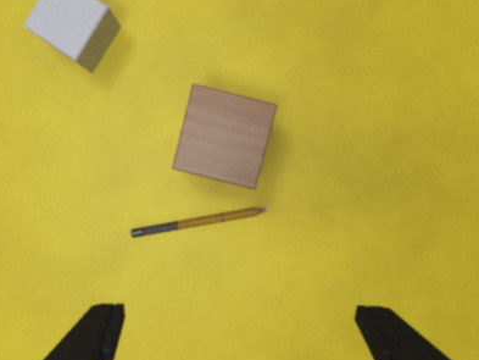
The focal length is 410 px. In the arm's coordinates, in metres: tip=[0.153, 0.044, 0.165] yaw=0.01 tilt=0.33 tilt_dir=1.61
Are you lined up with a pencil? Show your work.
Pencil: pixel (196, 221)
Going straight down, the gripper lands at: (220, 219)
Gap right in the picture: about -0.017 m
Gap up in the picture: about -0.002 m
Picture right, in the arm's axes = (cos(yaw), sin(yaw)) = (cos(0.01), sin(0.01)) = (1.000, 0.010)
Picture up, in the arm's axes = (-sin(yaw), cos(yaw)) = (-0.010, 1.000)
Move = gap right * picture right + gap up * picture up = -0.017 * (1.000, 0.010) + (-0.002) * (-0.010, 1.000) = (-0.017, -0.002) m
Goal = tip + move = (0.153, 0.044) + (-0.017, -0.002) = (0.136, 0.042) m
Length of the move = sqrt((-0.017)^2 + (-0.002)^2) = 0.017 m
Lined up (within 0.02 m)? 0.017 < 0.02, so yes
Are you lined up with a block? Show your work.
Block: pixel (224, 136)
Going straight down, the gripper lands at: (220, 219)
Gap right in the picture: about 0.002 m
Gap up in the picture: about 0.057 m
Picture right, in the arm's axes = (cos(yaw), sin(yaw)) = (cos(0.01), sin(0.01)) = (1.000, 0.010)
Picture up, in the arm's axes = (-sin(yaw), cos(yaw)) = (-0.010, 1.000)
Move = gap right * picture right + gap up * picture up = 0.002 * (1.000, 0.010) + 0.057 * (-0.010, 1.000) = (0.001, 0.057) m
Goal = tip + move = (0.153, 0.044) + (0.001, 0.057) = (0.154, 0.101) m
Length of the move = sqrt(0.001^2 + 0.057^2) = 0.057 m
Lined up (within 0.02 m)? 0.057 >= 0.02, so no
